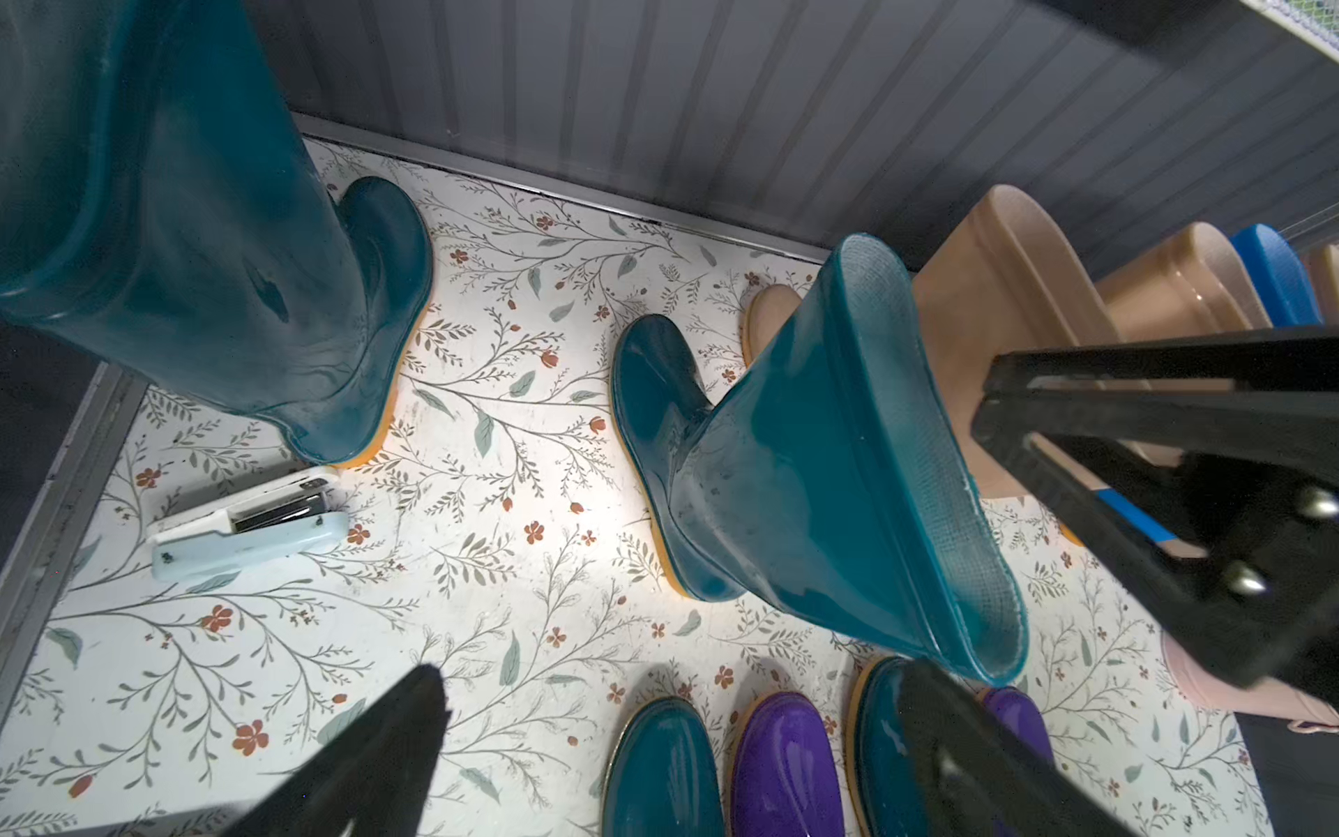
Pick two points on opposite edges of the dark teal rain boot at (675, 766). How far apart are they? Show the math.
Actual span ≈ 7.7 cm
Edge pixels: (607, 766), (715, 766)
Span in the image = 715 - 607 = 108 px
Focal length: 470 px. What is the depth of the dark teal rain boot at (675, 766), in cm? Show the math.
Distance from the camera = focal length × actual span / span in the image = 470 × 7.7 / 108 = 33.5 cm
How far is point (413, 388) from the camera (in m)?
0.39
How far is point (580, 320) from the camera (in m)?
0.46
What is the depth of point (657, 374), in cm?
42.5
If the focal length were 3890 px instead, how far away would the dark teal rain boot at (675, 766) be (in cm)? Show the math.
Distance from the camera = focal length × actual span / span in the image = 3890 × 7.7 / 108 = 277.3 cm
